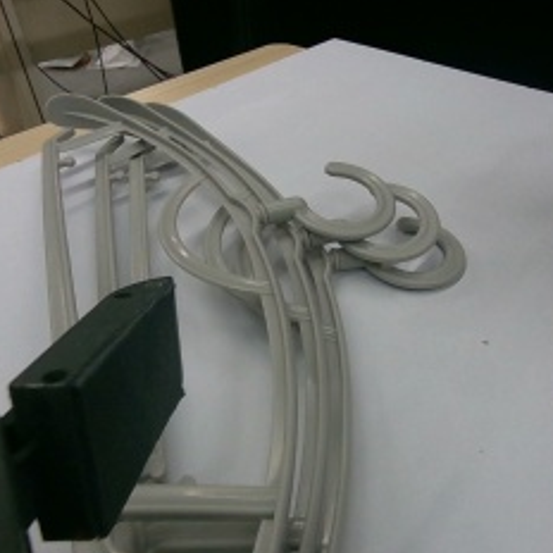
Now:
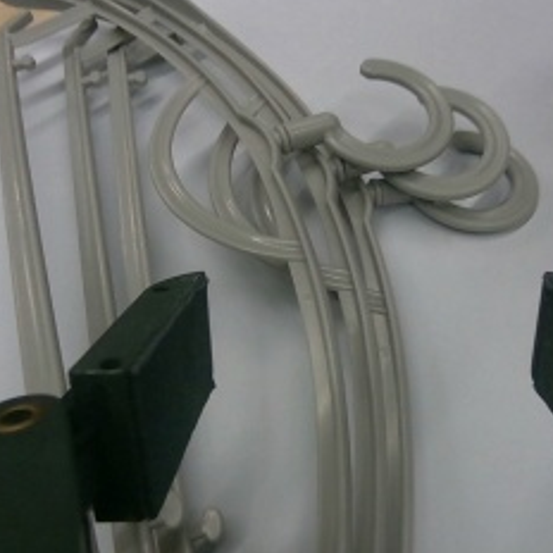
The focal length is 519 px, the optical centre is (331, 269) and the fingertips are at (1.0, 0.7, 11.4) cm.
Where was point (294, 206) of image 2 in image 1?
[269, 261]
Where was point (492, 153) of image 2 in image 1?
[426, 228]
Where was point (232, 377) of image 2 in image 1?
[211, 391]
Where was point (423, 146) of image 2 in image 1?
[371, 221]
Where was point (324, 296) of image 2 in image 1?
[287, 324]
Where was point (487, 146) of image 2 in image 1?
[422, 223]
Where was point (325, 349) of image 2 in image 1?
[285, 363]
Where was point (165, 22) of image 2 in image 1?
[178, 138]
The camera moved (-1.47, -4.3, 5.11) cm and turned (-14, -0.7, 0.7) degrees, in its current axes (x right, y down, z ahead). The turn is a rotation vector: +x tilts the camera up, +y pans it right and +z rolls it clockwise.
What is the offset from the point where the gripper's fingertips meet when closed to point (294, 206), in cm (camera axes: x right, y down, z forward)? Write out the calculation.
Same point in image 1: (269, 261)
Lens distortion: small
With the camera's turn undone = (269, 261) rotated by (14, 0.7, -0.7) degrees = (273, 132)
Parallax in y = 132 - 206 = -74 px
Pixels from centre = 132 - 269 = -137 px
Depth = (focal length * move down - pixels from centre * move ahead) / parallax = (519 * (-4.3) - (-137) * 5.11) / (-74) = (-2231.7 - (-700.07)) / (-74) = -1531.63 / (-74) = 20.7 cm
Right of the camera = (x - centre x) * depth / focal length = (294 - 331) * 20.7 / 519 = -1.5 cm
Down from the camera = (y - centre y) * depth / focal length = (206 - 269) * 20.7 / 519 = -2.5 cm
Offset = (right, down, depth) - fingertips = (-1.5, -2.5, 20.7) - (1.0, 0.7, 11.4) = (-2.5, -3.2, 9.3) cm
Between the fingers? no
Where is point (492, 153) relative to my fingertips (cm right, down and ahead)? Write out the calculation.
Same point in image 1: (426, 228)
Lens distortion: small
With the camera's turn undone = (426, 228) rotated by (14, 0.7, -0.7) degrees = (436, 94)
Parallax in y = 94 - 153 = -59 px
Pixels from centre = 94 - 269 = -175 px
Depth = (focal length * move down - pixels from centre * move ahead) / parallax = (519 * (-4.3) - (-175) * 5.11) / (-59) = (-2231.7 - (-894.25)) / (-59) = -1337.45 / (-59) = 22.7 cm
Right of the camera = (x - centre x) * depth / focal length = (492 - 331) * 22.7 / 519 = 7.0 cm
Down from the camera = (y - centre y) * depth / focal length = (153 - 269) * 22.7 / 519 = -5.1 cm
Offset = (right, down, depth) - fingertips = (7.0, -5.1, 22.7) - (1.0, 0.7, 11.4) = (6.0, -5.8, 11.3) cm
Between the fingers? no
